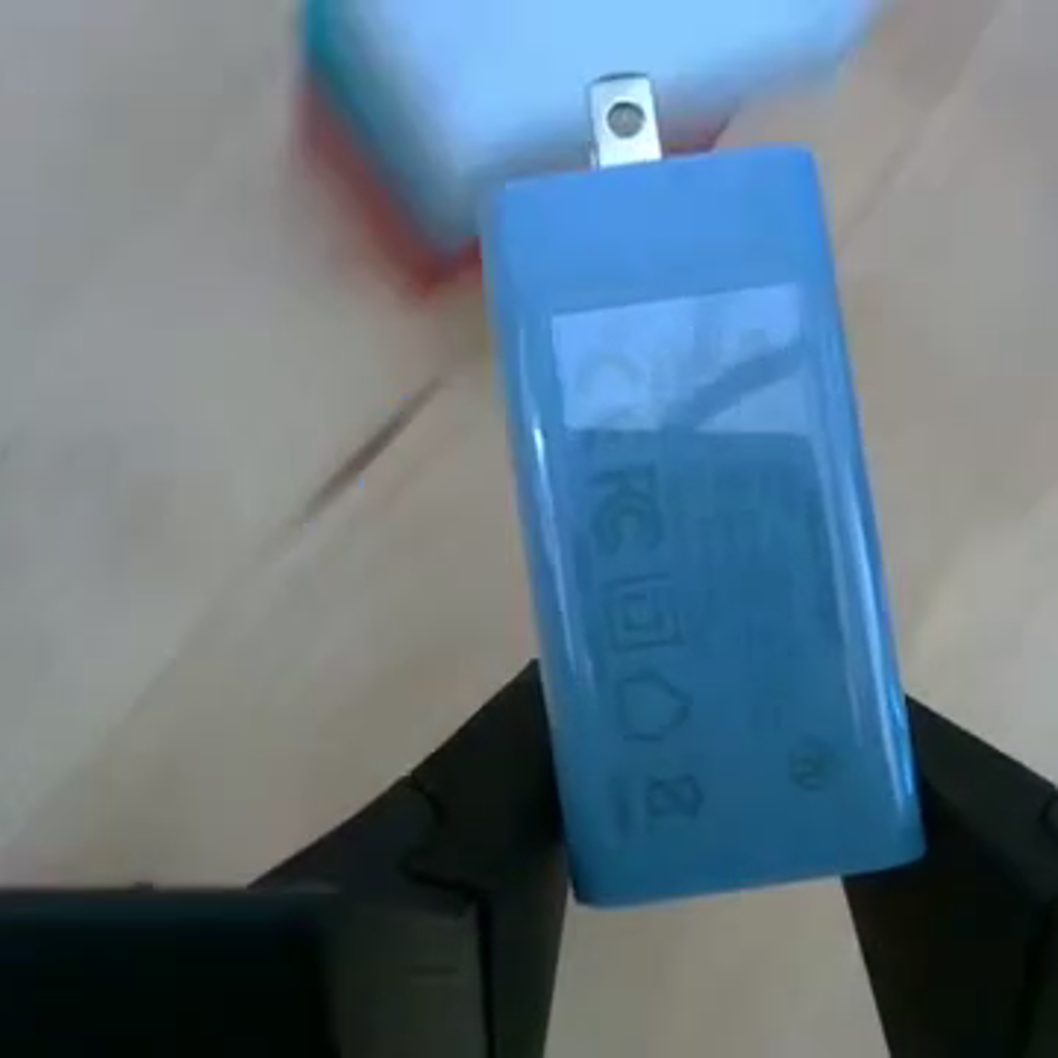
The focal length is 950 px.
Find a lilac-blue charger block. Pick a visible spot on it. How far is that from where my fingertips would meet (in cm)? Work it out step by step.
Where the fingertips would meet: pixel (696, 705), depth ≈ 11.0 cm
Lilac-blue charger block: pixel (695, 530), depth ≈ 7.5 cm
Ahead = object depth − fingertip depth = 7.5 − 11.0 = -3.5 cm
Right of the fingertips ≈ -0.3 cm
Down from the fingertips ≈ -2.0 cm
Distance = √(ahead² + right² + down²) = √((-3.5)² + (-0.3)² + (-2.0)²) = 4.0 cm
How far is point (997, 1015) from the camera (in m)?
0.065
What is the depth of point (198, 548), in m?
0.136
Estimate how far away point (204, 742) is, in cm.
13.1
